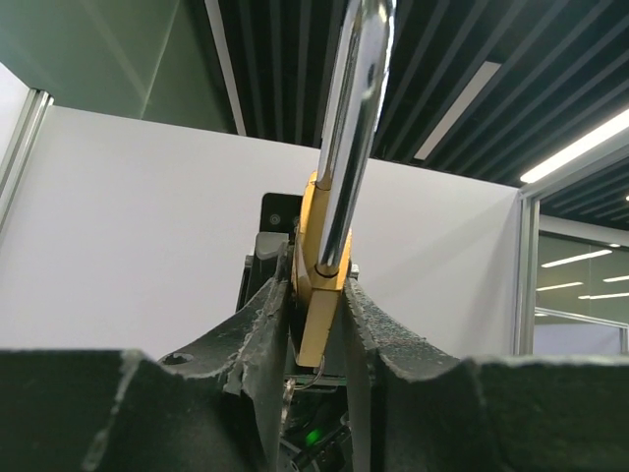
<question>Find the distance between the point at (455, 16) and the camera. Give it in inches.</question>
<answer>About 73.1 inches</answer>
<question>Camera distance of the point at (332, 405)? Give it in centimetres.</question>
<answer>About 30.7 centimetres</answer>
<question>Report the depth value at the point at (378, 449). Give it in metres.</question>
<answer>About 0.068 metres</answer>
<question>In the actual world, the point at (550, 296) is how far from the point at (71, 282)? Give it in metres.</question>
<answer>About 3.737 metres</answer>
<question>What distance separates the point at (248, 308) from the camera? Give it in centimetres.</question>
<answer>About 10.7 centimetres</answer>
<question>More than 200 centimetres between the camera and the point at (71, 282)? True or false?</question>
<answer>False</answer>
